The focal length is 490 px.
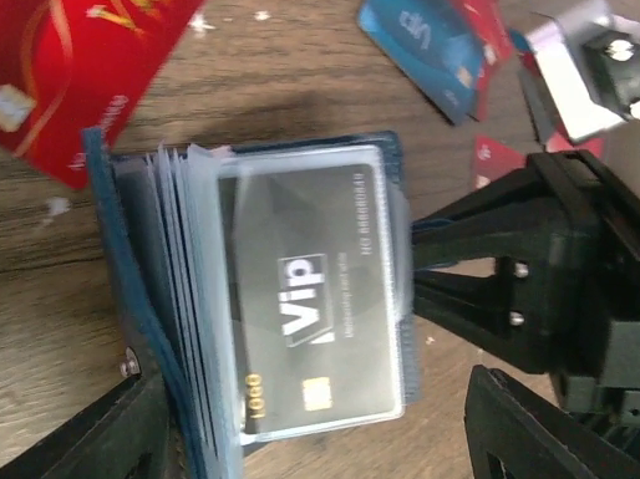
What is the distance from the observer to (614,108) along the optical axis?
0.141m

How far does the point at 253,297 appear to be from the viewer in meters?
0.099

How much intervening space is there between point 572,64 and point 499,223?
5.7 centimetres

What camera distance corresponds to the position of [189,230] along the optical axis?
3.49 inches

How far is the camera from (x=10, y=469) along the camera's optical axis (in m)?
0.060

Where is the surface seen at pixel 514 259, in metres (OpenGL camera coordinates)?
(0.068, -0.007, -0.170)

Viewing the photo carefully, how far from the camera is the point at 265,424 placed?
0.343 ft

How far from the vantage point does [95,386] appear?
0.145 m

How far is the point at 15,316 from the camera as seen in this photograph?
131 millimetres

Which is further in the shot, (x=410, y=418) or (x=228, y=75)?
(x=410, y=418)

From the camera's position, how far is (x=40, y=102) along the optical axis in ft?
0.437

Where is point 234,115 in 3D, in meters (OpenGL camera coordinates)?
(-0.031, 0.045, -0.174)

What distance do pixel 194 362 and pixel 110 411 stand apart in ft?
0.065

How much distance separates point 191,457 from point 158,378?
0.061 feet

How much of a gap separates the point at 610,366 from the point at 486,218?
0.202 ft

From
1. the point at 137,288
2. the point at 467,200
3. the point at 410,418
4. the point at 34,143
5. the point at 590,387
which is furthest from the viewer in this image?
the point at 410,418

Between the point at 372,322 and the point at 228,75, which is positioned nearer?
the point at 372,322

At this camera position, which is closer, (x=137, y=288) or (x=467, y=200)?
(x=137, y=288)

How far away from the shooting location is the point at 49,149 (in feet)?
0.443

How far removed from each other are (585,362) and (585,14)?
0.109 m

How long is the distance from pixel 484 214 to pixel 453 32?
125 mm

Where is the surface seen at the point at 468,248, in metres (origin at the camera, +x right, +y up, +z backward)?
(0.053, -0.003, -0.175)

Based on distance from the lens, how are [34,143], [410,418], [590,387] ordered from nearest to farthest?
1. [34,143]
2. [590,387]
3. [410,418]
